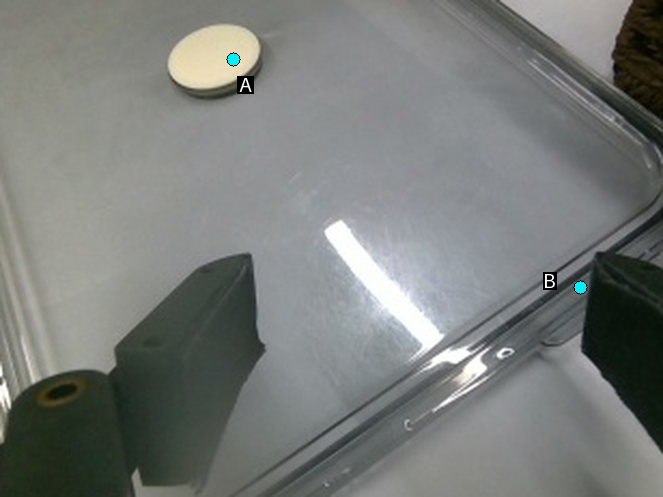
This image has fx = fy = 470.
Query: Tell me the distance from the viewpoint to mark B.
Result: 4.6 inches
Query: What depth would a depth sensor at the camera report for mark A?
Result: 7.0 inches
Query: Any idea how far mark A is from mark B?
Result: 5.7 inches
